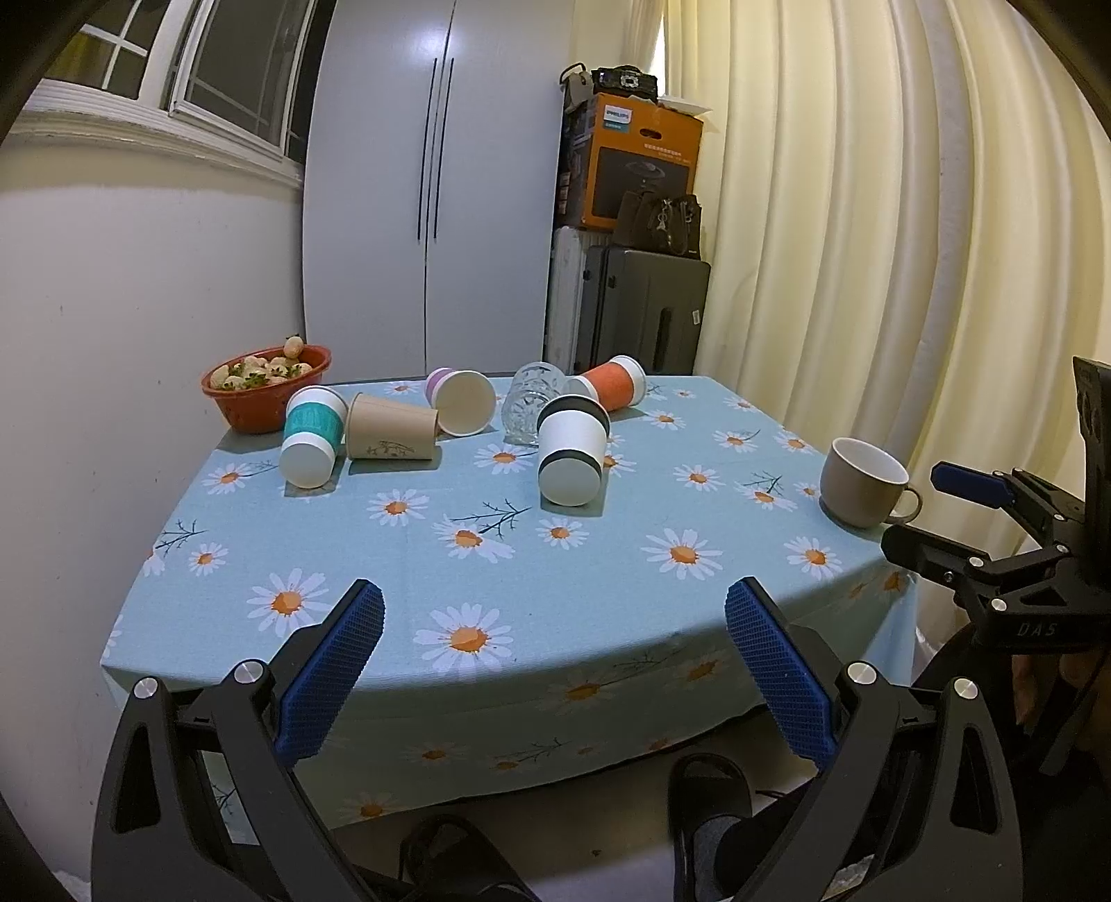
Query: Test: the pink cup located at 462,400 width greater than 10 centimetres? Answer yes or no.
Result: No
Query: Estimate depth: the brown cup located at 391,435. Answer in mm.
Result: Around 389 millimetres.
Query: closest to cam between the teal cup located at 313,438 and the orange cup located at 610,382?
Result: The closer one is the teal cup.
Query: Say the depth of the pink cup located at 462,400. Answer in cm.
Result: The depth is 46.3 centimetres.
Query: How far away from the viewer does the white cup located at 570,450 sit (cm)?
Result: Roughly 35.8 centimetres.
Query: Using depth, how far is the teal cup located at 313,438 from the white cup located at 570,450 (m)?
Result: Best guess: 0.232 metres.
